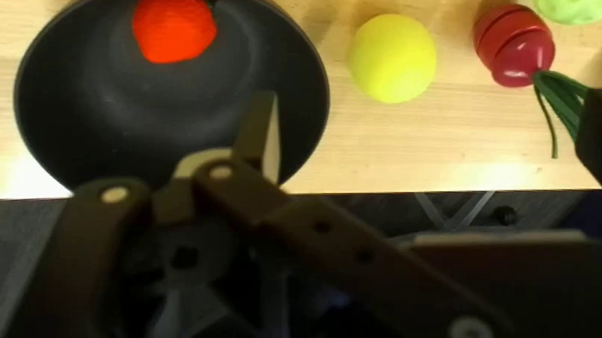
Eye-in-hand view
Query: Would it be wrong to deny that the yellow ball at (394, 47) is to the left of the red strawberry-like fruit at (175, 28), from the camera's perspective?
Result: no
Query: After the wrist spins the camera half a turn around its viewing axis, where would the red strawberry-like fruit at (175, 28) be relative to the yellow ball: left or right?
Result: right
